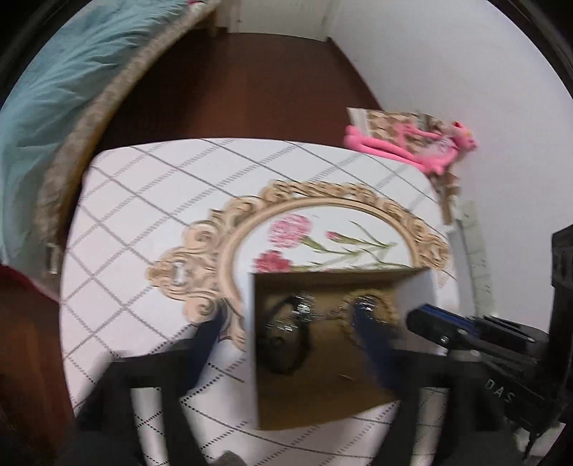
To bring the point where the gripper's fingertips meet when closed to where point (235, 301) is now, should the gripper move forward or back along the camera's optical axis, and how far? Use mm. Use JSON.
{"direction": "forward", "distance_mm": 79}

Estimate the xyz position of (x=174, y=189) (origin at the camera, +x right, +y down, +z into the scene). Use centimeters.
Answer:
(-13.7, -6.5, 23.4)

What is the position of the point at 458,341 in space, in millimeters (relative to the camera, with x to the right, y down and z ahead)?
(107, 61, 97)

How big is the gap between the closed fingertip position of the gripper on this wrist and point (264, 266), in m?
0.099

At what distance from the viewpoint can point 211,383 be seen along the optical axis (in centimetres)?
17.7

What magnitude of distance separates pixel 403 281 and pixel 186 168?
0.295m

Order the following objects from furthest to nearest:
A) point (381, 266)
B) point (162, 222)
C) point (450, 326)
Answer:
1. point (381, 266)
2. point (162, 222)
3. point (450, 326)

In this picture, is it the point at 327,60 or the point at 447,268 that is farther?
the point at 327,60

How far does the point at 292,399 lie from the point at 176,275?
6.72 inches

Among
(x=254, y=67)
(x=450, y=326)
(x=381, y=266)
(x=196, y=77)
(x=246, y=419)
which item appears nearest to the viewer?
(x=450, y=326)

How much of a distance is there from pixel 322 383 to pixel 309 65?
172.8 centimetres

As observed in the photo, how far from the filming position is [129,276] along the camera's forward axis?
192 millimetres

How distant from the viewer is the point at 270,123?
0.889m

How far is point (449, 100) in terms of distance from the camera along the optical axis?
21.21 inches

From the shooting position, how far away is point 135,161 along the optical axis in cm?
23.5

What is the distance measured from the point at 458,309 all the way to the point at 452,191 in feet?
1.828

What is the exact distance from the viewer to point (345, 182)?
282 millimetres

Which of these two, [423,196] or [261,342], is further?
[423,196]

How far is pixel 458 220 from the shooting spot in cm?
61.5

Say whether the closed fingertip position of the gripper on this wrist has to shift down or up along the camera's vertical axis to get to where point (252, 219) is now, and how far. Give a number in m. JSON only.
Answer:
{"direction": "up", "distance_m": 0.062}

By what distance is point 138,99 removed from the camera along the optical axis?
0.817m

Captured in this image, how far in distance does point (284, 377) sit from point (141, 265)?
0.191 metres

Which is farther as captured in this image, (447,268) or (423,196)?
(423,196)

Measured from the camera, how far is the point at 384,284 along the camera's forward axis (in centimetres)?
23.5

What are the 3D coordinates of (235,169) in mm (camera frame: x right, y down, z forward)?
(-66, -92, 257)

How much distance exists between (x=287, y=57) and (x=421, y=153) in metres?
1.260

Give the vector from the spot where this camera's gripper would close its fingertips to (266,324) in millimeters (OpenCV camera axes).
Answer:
(-21, 44, 73)
